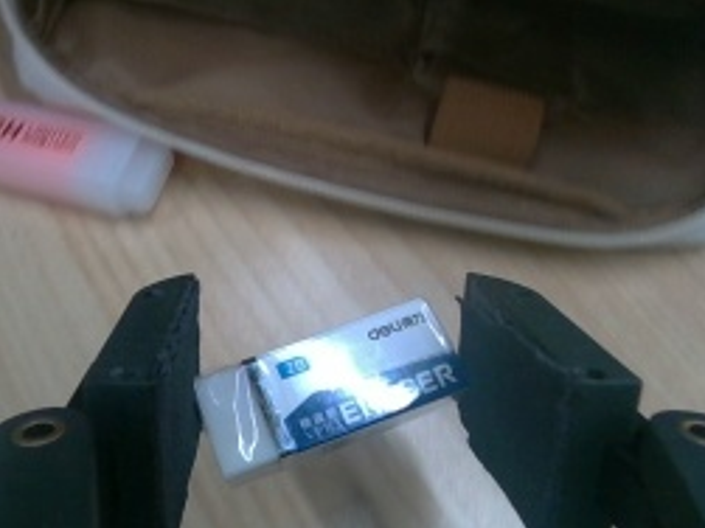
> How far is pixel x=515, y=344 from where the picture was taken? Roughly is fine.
3in
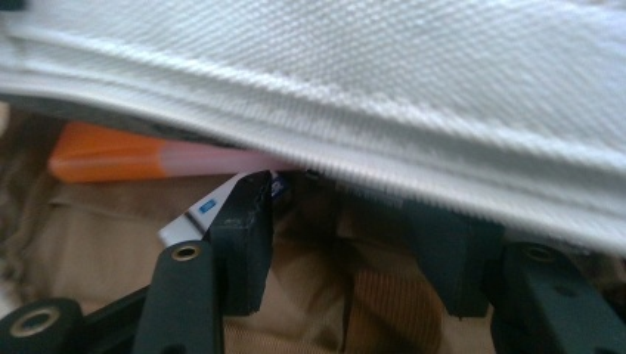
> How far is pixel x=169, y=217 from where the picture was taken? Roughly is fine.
4in
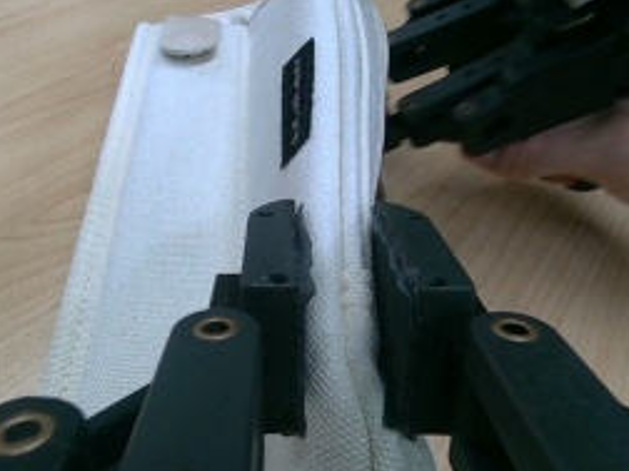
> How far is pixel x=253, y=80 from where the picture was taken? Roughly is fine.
9in
